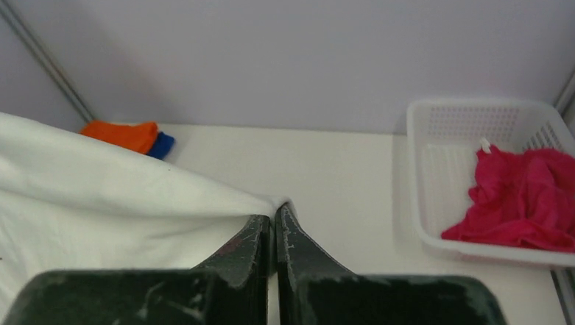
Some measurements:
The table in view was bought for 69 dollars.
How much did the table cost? 69 dollars
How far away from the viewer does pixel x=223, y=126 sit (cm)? 87.7 centimetres
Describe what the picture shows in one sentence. A black gripper lifts a white cloth above a white table, with folded orange and dark blue cloth at the back left and a white basket holding pinkish-red cloth on the right.
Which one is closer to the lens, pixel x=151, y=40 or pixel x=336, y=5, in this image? pixel x=336, y=5
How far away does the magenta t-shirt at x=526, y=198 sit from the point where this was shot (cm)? 49.8 centimetres
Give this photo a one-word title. Laundry
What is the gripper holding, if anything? It is holding a piece of white cloth.
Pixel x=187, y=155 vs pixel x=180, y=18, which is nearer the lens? pixel x=180, y=18
